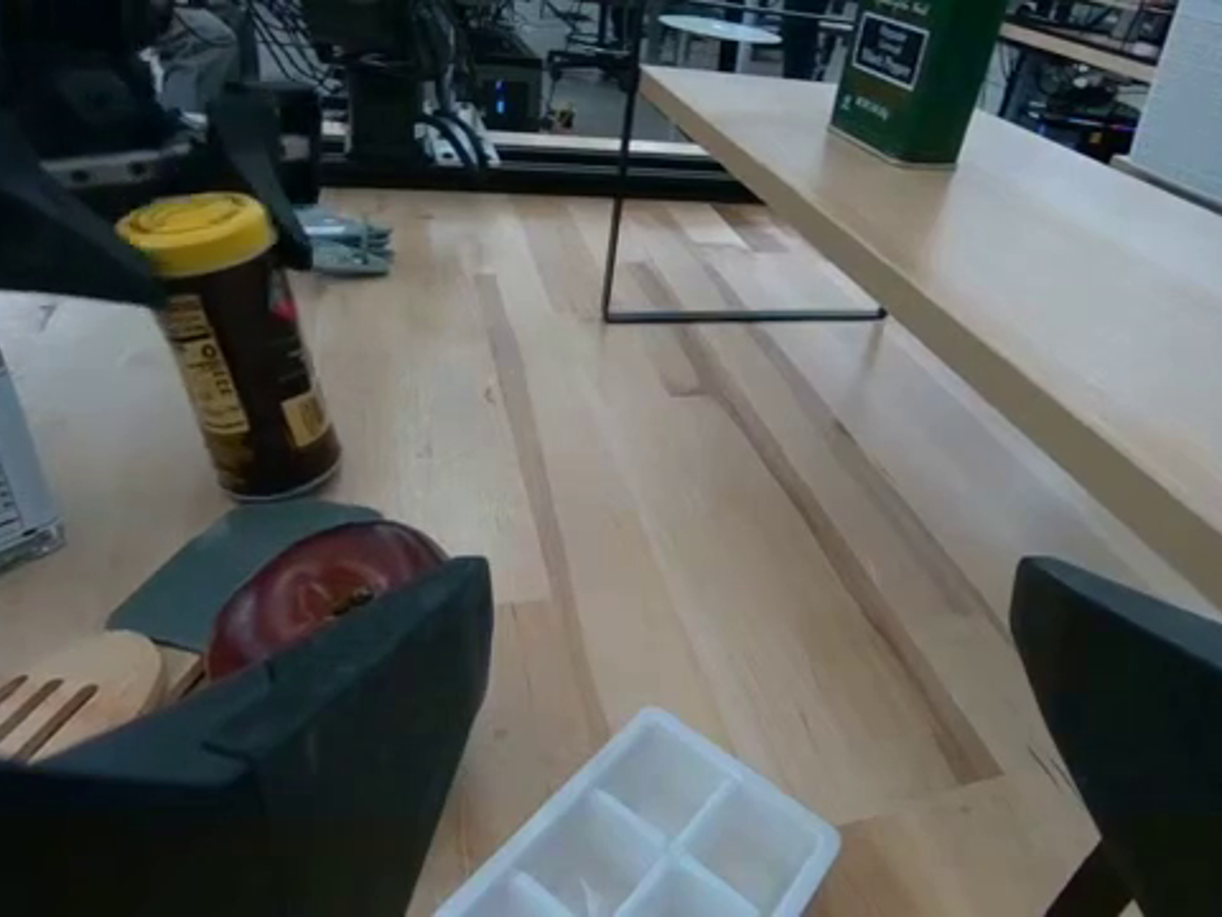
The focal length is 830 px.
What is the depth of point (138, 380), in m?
0.385
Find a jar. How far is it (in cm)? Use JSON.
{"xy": [202, 233], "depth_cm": 26.8}
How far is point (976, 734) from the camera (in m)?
0.290
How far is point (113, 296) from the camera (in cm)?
26.6
